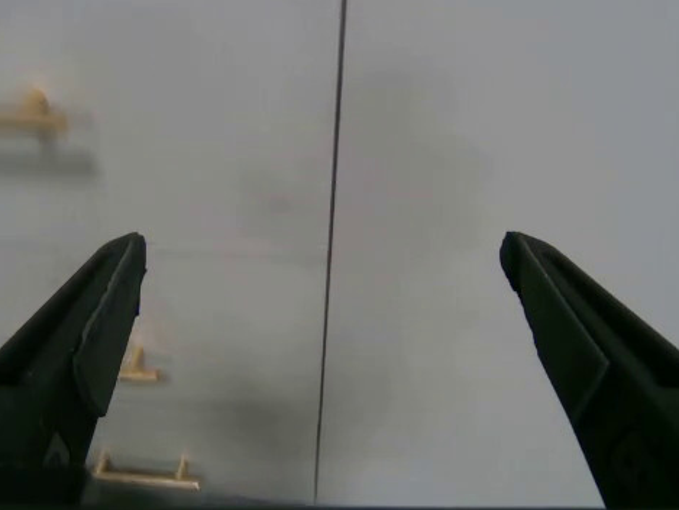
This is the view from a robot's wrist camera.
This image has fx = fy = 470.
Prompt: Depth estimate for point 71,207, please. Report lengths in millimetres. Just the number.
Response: 239

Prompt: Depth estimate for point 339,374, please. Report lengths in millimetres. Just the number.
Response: 344

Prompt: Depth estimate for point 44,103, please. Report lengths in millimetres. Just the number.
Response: 200

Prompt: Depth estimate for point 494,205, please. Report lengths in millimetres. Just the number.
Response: 242

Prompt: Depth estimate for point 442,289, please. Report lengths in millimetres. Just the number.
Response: 282

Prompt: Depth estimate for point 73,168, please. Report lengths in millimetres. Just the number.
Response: 222

